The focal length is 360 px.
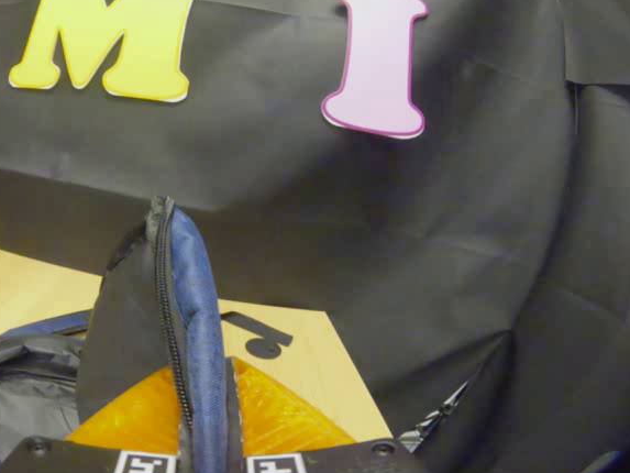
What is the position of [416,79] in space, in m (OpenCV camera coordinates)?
(0.168, -0.256, 0.486)

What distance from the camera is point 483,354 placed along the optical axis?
2.248 ft

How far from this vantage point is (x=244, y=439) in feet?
0.276

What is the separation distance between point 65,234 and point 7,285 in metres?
0.144

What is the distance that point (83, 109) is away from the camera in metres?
0.453

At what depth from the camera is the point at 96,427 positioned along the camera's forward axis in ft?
0.245

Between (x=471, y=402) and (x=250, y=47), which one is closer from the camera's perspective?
(x=250, y=47)

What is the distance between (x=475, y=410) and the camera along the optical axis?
0.659 metres

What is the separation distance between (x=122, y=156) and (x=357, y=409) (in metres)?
0.530

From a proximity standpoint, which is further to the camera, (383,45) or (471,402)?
(471,402)

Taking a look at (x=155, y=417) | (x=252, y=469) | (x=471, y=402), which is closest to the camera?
(x=252, y=469)

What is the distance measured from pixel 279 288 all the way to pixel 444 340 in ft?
1.182

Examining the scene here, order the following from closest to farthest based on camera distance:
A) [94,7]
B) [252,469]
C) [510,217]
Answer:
[252,469] < [94,7] < [510,217]

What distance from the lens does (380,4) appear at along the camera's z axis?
44.8 cm

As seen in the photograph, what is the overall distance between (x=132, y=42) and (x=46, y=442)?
60.0cm

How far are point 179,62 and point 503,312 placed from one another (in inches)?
30.53

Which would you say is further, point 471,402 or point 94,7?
point 471,402

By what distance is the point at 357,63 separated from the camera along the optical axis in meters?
0.470

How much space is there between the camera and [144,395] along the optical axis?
99 mm

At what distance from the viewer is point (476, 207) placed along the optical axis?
59.6 cm

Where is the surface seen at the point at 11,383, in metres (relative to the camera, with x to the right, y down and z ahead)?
(-0.285, 0.177, 0.236)

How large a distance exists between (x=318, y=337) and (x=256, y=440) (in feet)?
1.671

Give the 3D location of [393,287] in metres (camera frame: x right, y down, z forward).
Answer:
(0.144, 0.101, 0.637)
